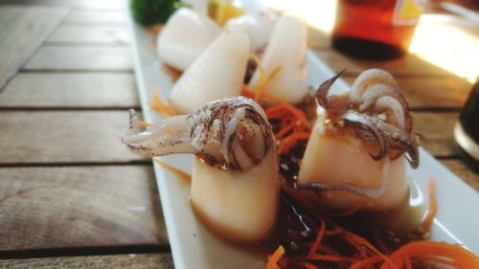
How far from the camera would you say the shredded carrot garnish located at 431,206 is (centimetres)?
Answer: 30.9
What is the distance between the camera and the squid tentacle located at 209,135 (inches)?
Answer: 10.2
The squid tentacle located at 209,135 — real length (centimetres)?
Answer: 6.7
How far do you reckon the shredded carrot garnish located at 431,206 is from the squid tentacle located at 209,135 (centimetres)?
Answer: 13.2
